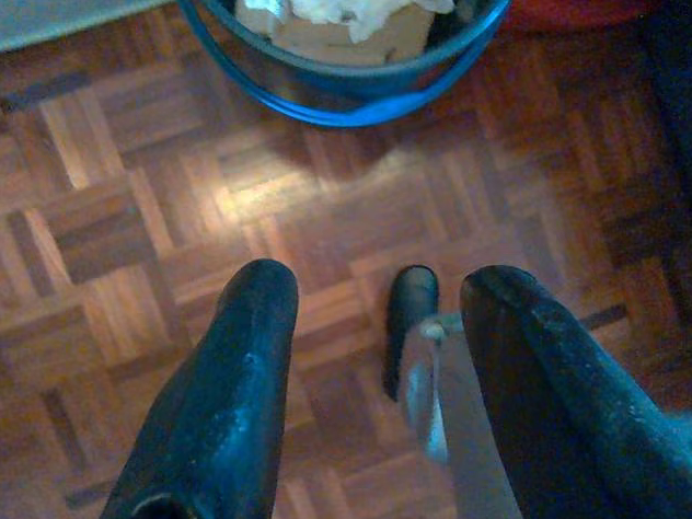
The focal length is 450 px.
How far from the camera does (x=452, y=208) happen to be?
636mm

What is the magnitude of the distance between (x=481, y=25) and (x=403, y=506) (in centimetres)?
63.5

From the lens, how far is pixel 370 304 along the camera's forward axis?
630 millimetres

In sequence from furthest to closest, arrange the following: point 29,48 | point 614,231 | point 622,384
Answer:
point 614,231 > point 29,48 > point 622,384

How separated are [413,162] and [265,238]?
232mm

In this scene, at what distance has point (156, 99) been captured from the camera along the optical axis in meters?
0.589

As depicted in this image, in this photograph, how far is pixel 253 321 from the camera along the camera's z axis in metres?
0.071

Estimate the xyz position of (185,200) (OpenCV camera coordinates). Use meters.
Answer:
(-0.217, -0.079, 0.601)

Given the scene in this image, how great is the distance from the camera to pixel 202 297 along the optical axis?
617mm

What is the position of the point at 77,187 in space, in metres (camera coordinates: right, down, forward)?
(-0.356, -0.095, 0.586)

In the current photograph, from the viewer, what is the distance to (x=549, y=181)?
65.2 centimetres

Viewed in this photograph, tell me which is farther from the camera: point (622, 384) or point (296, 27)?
point (296, 27)

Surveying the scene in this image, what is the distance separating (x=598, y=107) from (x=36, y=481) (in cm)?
95.6

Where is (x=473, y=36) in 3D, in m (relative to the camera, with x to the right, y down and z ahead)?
(0.110, -0.193, 0.382)

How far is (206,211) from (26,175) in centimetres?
23.0

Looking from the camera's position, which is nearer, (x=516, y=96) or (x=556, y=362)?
(x=556, y=362)

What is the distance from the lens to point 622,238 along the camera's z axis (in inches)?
26.58

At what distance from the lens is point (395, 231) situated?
0.627 meters

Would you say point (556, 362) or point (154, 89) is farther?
point (154, 89)

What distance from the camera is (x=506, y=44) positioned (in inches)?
24.61

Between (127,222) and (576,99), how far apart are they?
2.176 feet

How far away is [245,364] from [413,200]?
58.3cm

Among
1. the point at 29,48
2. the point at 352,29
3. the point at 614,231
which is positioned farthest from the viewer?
the point at 614,231
